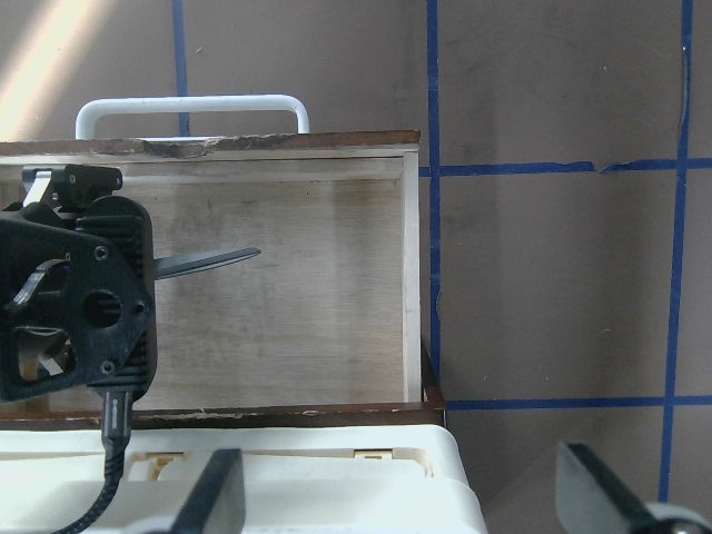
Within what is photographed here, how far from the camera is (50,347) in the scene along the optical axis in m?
0.22

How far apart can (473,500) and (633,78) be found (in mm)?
424

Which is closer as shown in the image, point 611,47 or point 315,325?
point 315,325

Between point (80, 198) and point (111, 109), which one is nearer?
point (80, 198)

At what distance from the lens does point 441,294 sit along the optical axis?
515mm

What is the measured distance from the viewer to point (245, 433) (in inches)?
12.29

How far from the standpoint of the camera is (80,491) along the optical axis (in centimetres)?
25.8

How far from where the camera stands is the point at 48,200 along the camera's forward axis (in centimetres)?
24.3

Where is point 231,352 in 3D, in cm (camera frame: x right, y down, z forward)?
(-9.8, 6.5, 40.2)

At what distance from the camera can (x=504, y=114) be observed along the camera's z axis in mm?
490

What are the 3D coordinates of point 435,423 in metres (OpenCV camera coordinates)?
(0.048, 0.094, 0.315)

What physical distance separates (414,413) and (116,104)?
11.58 inches

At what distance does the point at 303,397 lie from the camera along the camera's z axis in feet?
1.32

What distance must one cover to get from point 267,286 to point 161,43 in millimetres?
274

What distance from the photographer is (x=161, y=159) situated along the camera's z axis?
0.36 metres

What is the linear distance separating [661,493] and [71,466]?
0.55 meters

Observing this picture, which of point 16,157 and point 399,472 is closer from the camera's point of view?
point 399,472

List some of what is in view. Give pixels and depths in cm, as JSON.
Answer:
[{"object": "drawer", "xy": [409, 278], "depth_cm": 35.3}]
